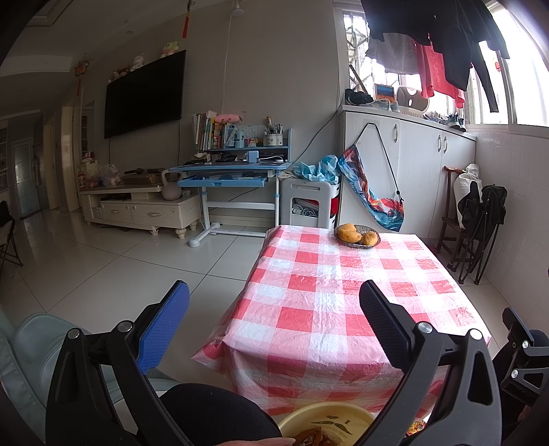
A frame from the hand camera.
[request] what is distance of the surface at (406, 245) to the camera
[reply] 0.6 m.
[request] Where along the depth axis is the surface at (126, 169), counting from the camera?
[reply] 1.9 m.
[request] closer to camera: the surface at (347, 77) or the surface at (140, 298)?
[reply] The surface at (140, 298).
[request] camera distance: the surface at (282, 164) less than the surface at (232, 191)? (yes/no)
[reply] Yes.
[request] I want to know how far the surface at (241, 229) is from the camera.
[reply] 1.8 m.
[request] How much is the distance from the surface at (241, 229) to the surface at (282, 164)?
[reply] 0.7 m.
